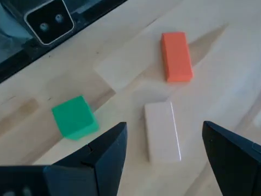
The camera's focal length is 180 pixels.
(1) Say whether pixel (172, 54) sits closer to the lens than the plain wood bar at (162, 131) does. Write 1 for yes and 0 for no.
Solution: 0
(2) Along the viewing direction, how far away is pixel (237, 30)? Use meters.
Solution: 0.236 m.
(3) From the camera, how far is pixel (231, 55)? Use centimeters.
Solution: 22.2 cm.
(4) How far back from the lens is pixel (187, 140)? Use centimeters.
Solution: 18.5 cm.
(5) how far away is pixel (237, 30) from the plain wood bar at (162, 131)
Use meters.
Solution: 0.186 m.
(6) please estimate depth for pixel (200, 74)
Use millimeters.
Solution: 213 mm.
